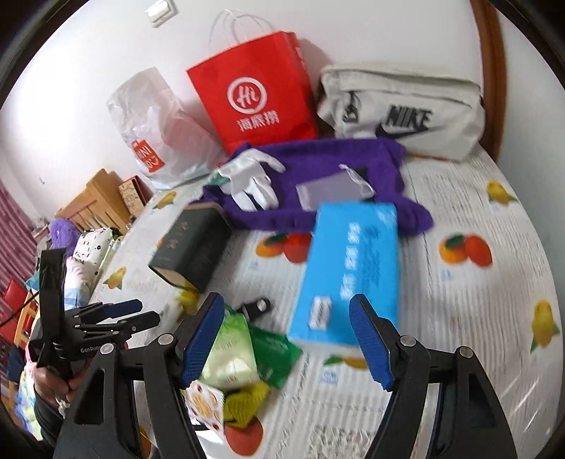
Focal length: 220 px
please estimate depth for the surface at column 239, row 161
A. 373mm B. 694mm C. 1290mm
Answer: A.
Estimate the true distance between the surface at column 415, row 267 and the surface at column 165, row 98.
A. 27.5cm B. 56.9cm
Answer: B.
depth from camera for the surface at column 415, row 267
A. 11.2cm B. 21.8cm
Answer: B.
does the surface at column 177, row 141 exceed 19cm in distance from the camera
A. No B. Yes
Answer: B.
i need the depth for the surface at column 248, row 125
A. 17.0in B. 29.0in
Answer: A.
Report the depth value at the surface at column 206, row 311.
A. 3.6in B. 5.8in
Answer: A.
